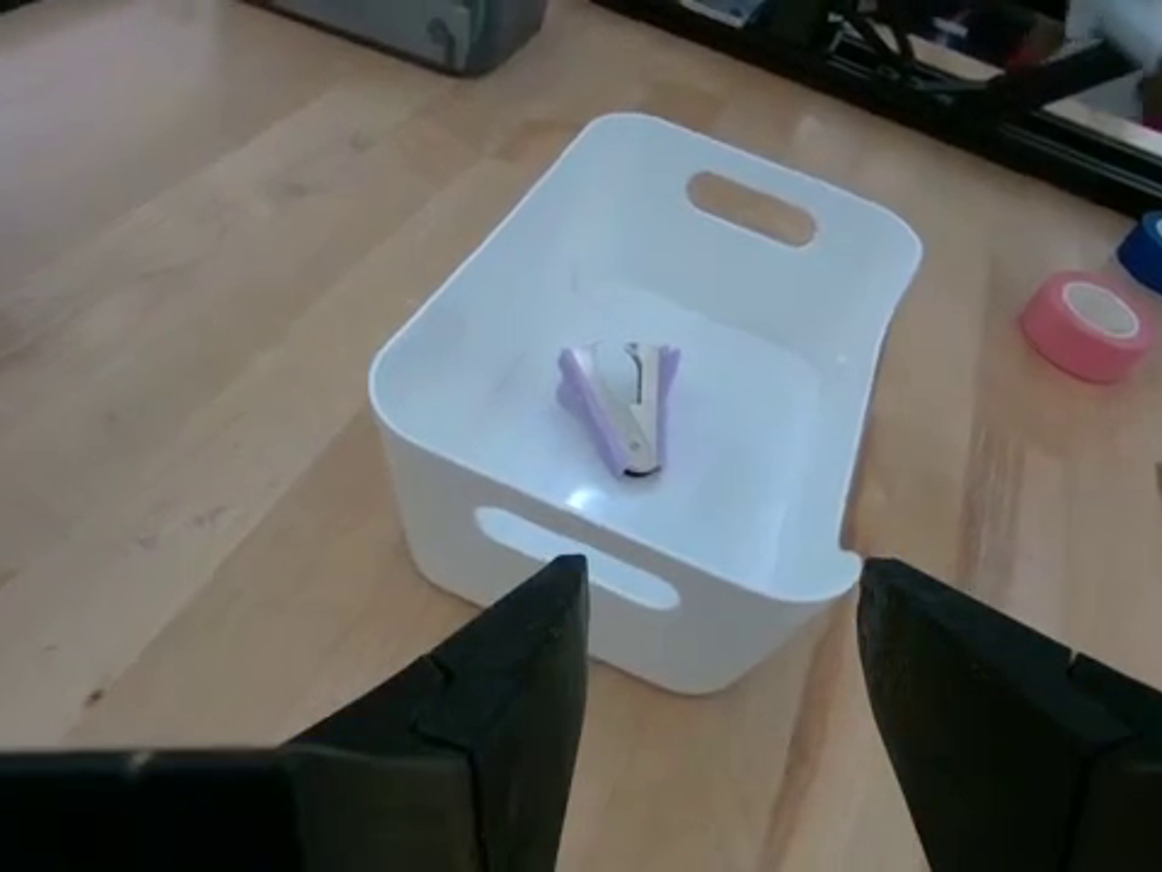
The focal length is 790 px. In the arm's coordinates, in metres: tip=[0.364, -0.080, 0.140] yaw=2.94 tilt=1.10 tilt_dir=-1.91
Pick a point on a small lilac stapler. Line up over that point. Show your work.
Small lilac stapler: at (616, 386)
Where the gripper would land: (545, 854)
Gap right in the picture ≈ 0.010 m
Gap up in the picture ≈ 0.165 m
Picture right, in the arm's axes = (cos(yaw), sin(yaw)) = (cos(2.94), sin(2.94)) = (-0.980, 0.200)
Picture up, in the arm's axes = (-sin(yaw), cos(yaw)) = (-0.200, -0.980)
Move = gap right × picture right + gap up × picture up = 0.010 × (-0.980, 0.200) + 0.165 × (-0.200, -0.980) = (-0.043, -0.160) m
New position = tip + move = (0.364, -0.080) + (-0.043, -0.160) = (0.321, -0.240) m
Length of the move = √((-0.043)² + (-0.160)²) = 0.166 m
Lined up to begin with (within 0.02 m)? 0.166 ≥ 0.02, so no
